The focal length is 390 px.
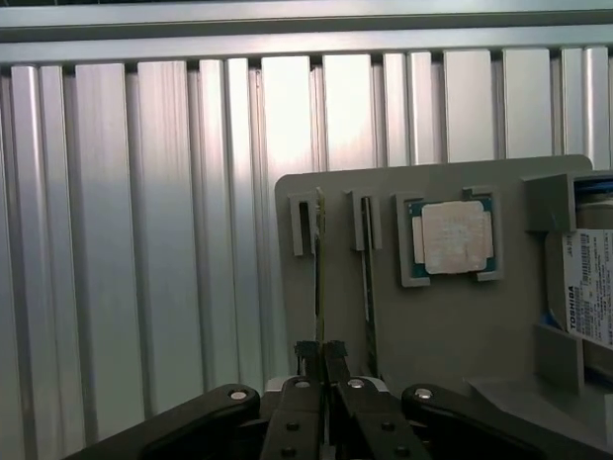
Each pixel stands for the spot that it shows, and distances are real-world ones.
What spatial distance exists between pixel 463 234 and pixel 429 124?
0.076m

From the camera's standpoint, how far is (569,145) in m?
0.256

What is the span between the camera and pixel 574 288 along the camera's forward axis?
0.708ft

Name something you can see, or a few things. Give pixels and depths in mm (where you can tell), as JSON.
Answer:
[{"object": "holder", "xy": [462, 327], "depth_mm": 246}, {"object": "hard drive", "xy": [590, 289], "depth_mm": 204}, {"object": "ram", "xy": [319, 268]}, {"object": "square silver processor", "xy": [453, 237], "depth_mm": 232}]

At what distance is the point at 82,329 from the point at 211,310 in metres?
0.085

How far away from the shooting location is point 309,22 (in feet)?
0.822

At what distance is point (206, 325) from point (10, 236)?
0.140 meters

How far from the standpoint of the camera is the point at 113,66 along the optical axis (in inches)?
9.80

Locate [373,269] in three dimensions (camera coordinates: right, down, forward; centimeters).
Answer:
(4.2, 2.5, 24.3)

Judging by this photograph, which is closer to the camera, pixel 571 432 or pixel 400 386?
pixel 571 432

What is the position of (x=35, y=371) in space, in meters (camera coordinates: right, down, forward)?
(-0.177, 0.093, 0.248)

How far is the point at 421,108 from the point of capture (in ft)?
0.835

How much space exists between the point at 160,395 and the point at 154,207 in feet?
0.403

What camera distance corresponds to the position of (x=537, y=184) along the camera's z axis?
23.1 cm

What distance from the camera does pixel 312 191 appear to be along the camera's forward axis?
24.1 cm

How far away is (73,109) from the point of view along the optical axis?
252mm
